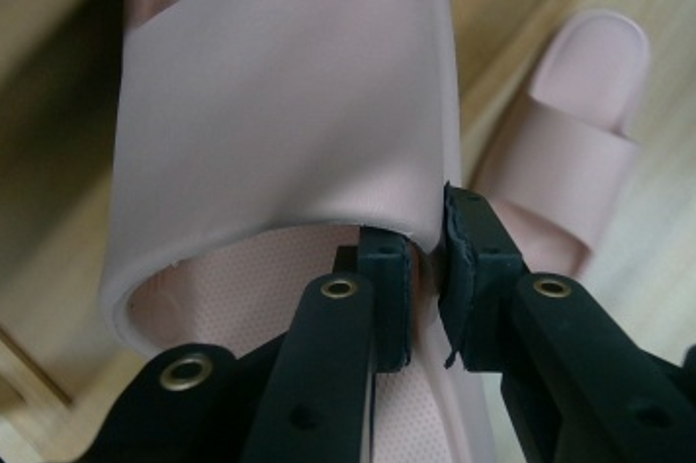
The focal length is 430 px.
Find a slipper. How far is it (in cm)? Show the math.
Position in the image: (558, 161)
Edge pixels: (512, 110), (629, 168)
Span in pixels = √((629 - 512)² + (168 - 110)²) = 131 px
Real span ≈ 10.1 cm
Depth = focal length · real span / span in pixels = 430 · 10.1 / 131 = 33.2 cm
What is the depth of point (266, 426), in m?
0.050
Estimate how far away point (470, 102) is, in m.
0.377
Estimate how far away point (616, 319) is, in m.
0.346
